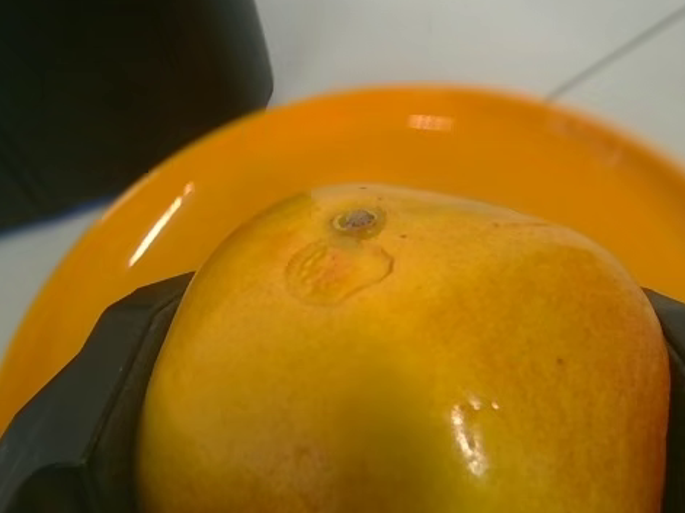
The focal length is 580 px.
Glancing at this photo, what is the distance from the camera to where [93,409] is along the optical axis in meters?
0.06

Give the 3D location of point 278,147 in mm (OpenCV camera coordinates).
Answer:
(-22, -38, 198)

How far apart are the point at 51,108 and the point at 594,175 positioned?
179mm

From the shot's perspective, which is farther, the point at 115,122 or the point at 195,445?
the point at 115,122

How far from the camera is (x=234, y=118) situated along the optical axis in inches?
8.61

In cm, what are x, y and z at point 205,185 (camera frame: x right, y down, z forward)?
(-4.6, -2.4, 19.4)

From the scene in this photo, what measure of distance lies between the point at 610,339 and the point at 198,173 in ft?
0.51

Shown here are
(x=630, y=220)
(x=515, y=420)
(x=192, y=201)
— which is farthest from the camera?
(x=192, y=201)

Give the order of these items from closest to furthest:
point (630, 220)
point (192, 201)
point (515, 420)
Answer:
point (515, 420), point (630, 220), point (192, 201)

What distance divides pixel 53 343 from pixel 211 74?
0.10 metres

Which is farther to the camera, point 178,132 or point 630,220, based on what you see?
point 178,132

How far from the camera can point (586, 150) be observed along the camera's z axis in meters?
0.18

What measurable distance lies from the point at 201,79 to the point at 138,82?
0.02 m

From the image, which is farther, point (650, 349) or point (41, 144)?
point (41, 144)

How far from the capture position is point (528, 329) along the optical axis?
61mm

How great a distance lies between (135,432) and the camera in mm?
66

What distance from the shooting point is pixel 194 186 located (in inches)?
7.63

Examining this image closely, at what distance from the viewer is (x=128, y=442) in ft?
0.21

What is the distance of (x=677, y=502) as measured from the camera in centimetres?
6.8

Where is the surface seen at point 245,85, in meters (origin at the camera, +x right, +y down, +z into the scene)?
(-0.036, -0.064, 0.213)

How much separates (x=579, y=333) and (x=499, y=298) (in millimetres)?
10

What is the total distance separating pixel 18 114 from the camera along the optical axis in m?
0.19

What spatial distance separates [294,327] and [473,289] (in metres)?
0.02
